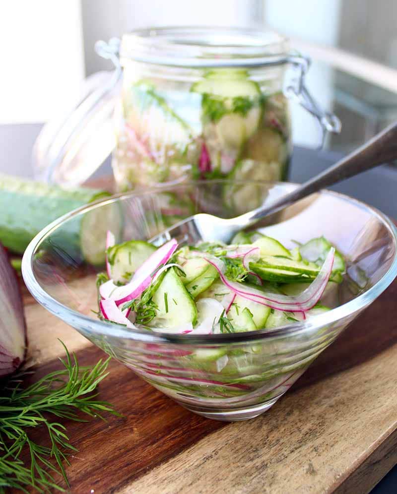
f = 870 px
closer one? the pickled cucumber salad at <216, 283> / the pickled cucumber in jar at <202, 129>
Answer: pickled cucumber salad
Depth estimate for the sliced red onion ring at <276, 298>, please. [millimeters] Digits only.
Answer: 383
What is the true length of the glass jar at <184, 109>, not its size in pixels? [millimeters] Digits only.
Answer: 154
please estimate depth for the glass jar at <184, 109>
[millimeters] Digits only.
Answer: 481
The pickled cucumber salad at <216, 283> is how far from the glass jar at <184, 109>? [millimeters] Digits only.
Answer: 131
